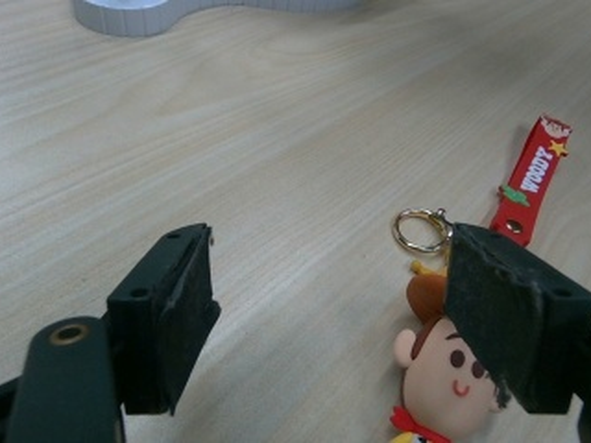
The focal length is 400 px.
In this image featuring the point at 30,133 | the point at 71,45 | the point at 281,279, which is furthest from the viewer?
the point at 71,45

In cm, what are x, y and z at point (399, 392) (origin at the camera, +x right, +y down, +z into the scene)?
(3.2, 5.3, 12.4)

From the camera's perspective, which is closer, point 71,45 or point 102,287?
point 102,287

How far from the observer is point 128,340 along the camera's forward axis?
0.066 meters

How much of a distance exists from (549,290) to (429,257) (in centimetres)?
9.4

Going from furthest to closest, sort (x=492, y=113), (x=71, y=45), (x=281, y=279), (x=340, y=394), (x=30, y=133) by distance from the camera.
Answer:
(x=492, y=113)
(x=71, y=45)
(x=30, y=133)
(x=281, y=279)
(x=340, y=394)

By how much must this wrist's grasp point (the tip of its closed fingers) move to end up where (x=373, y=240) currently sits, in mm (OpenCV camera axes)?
(21, 0, 48)

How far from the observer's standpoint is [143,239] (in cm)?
14.3

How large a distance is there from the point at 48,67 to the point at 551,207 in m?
0.252

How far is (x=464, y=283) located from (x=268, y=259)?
0.075 m

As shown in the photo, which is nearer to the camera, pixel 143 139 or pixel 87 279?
pixel 87 279

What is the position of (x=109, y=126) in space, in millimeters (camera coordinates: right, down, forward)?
(-81, -41, 175)

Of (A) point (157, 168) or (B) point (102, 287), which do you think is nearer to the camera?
(B) point (102, 287)

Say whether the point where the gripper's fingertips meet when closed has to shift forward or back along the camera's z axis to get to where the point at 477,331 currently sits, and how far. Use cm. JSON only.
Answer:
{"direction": "back", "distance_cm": 3.0}

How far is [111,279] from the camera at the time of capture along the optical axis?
0.431 ft

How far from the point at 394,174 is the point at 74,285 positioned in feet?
0.453

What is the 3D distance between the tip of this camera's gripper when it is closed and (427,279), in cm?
3.3

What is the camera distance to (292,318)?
0.441ft

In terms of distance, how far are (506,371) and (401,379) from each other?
52 millimetres

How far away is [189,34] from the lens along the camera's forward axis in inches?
9.14

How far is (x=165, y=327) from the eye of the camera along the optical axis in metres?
0.068

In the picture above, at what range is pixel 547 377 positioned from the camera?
6.6cm

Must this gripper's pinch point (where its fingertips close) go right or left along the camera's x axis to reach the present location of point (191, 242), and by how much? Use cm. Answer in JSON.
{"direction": "left", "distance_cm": 3.3}

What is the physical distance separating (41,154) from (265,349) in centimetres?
11.8

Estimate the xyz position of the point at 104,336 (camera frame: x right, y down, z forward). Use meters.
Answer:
(-0.030, 0.018, 0.064)

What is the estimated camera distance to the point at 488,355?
7.9cm

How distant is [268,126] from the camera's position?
0.193 meters
